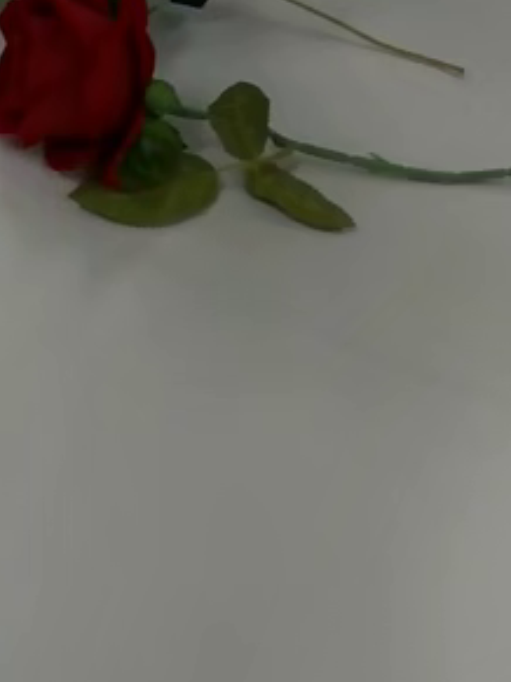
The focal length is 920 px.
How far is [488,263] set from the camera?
49.6 centimetres

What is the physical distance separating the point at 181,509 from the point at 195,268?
4.91 inches

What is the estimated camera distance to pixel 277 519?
15.12 inches

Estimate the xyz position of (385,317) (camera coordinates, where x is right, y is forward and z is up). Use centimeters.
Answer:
(6.4, 45.8, 1.1)

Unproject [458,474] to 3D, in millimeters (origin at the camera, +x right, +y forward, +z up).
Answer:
(94, 419, -62)

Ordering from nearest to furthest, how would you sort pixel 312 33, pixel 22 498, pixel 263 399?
pixel 22 498, pixel 263 399, pixel 312 33

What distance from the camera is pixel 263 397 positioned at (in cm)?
41.5

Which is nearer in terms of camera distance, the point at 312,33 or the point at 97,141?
the point at 97,141

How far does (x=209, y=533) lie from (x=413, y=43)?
352 mm

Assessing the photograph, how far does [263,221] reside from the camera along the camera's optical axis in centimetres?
47.1

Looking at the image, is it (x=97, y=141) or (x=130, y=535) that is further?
(x=97, y=141)

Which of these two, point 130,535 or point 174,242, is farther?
point 174,242

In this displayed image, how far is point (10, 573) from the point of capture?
0.344m

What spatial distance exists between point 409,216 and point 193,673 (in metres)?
0.272

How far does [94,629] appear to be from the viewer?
13.38 inches

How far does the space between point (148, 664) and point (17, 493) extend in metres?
0.085

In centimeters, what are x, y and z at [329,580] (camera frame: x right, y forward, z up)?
(3.1, 37.5, -10.0)

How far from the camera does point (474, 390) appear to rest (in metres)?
0.448

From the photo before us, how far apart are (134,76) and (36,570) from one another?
221mm

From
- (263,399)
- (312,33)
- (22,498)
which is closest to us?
(22,498)

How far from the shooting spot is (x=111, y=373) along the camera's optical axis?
402mm

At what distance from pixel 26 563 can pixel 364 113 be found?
0.320 metres

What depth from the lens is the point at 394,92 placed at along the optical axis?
0.551m
